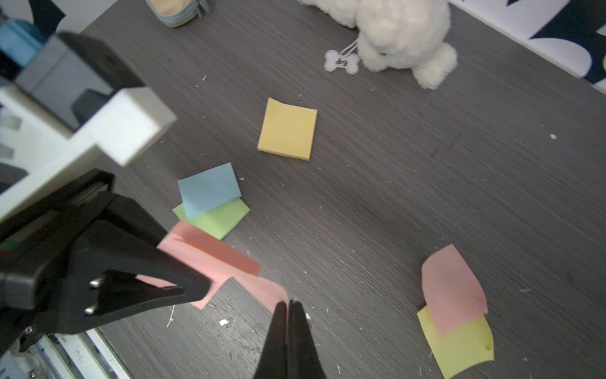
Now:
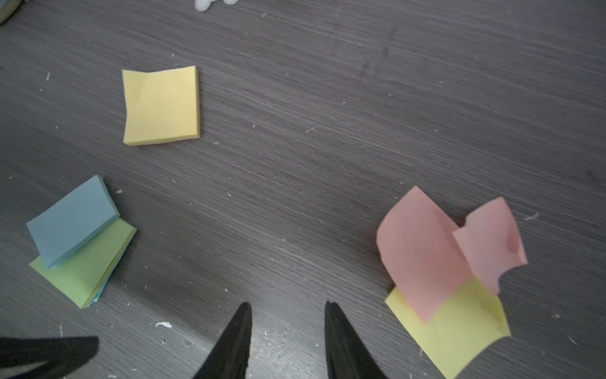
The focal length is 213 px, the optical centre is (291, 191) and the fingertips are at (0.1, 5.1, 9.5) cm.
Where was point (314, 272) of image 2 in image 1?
[369, 279]
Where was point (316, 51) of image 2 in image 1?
[403, 128]
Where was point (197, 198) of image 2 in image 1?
[297, 202]
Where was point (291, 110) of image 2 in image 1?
[377, 163]
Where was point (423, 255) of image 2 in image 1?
[450, 291]
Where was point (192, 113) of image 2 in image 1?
[308, 143]
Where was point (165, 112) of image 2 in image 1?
[289, 135]
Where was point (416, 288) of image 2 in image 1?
[440, 311]
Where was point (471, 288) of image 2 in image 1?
[477, 324]
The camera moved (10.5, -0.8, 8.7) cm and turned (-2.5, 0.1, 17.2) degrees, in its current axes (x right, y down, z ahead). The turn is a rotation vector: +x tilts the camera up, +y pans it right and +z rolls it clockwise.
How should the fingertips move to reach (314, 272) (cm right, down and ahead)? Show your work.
Match in image 1: (369, 279)
Lens distortion: small
Corrected for the turn = (369, 279) rotated by (2.5, -0.1, -17.2) degrees = (388, 242)
Shift in x = 388 - 314 = 74 px
Pixels from centre = 388 - 291 = 97 px
Depth = (focal length · move right - pixels from centre · move ahead) / shift = (213 · 10.5 - 97 · 8.7) / 74 = (2236.5 - 843.9) / 74 = 1392.6 / 74 = 18.8 cm
Right of the camera ≈ 2.0 cm
Down from the camera ≈ 6.7 cm
Offset = (right, down, depth) - fingertips = (2.0, 6.7, 18.8) - (0.1, 5.1, 9.5) = (1.9, 1.6, 9.3) cm
Between the fingers? no
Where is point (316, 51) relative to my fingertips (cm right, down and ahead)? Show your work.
Match in image 1: (403, 128)
Lens distortion: small
Corrected for the turn = (403, 128) rotated by (2.5, -0.1, -17.2) degrees = (379, 87)
Shift in x = 379 - 316 = 63 px
Pixels from centre = 379 - 291 = 88 px
Depth = (focal length · move right - pixels from centre · move ahead) / shift = (213 · 10.5 - 88 · 8.7) / 63 = (2236.5 - 765.6) / 63 = 1470.9 / 63 = 23.3 cm
Right of the camera ≈ 2.7 cm
Down from the camera ≈ -14.3 cm
Offset = (right, down, depth) - fingertips = (2.7, -14.3, 23.3) - (0.1, 5.1, 9.5) = (2.6, -19.4, 13.8) cm
Between the fingers? no
